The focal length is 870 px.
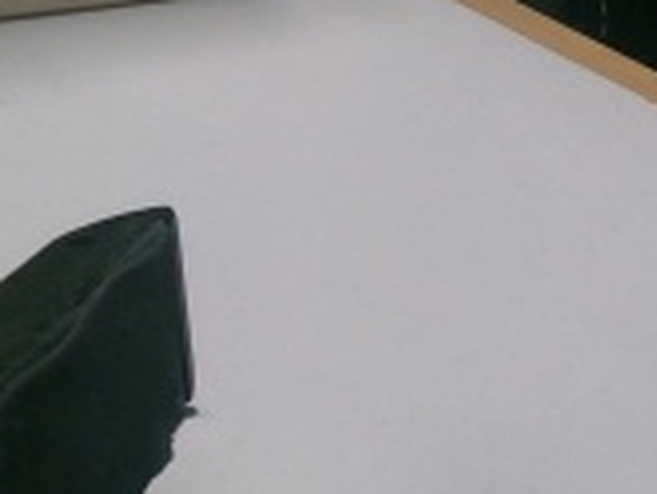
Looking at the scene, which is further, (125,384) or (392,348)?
(392,348)

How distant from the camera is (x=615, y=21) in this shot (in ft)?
6.51

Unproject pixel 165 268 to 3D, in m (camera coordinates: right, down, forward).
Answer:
(-0.015, 0.002, 0.089)

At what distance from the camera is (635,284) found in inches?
12.15

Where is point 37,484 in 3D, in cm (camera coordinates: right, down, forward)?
(-2.1, 1.8, 7.1)

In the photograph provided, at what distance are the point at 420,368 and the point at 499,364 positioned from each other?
2.6 centimetres

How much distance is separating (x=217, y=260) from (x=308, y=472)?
8.7 cm

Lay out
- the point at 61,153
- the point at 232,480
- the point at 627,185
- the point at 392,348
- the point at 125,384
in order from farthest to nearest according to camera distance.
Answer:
the point at 627,185 → the point at 61,153 → the point at 392,348 → the point at 232,480 → the point at 125,384

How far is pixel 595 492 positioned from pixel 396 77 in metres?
0.25

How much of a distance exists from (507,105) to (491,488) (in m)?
0.23

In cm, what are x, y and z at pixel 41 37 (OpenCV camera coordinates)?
(-12.1, -9.1, 39.4)

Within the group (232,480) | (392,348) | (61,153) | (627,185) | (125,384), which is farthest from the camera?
(627,185)

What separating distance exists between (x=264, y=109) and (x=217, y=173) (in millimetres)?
56

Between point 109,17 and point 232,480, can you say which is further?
point 109,17

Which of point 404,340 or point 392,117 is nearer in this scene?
point 404,340

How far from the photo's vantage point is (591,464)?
0.24 metres

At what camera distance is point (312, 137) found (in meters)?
0.36

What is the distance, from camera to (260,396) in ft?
0.80

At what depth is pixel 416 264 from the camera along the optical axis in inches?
11.80

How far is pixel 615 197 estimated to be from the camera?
0.36 meters

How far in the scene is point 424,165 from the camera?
0.36 metres

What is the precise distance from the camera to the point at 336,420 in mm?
239

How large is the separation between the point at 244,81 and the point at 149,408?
12.50 inches
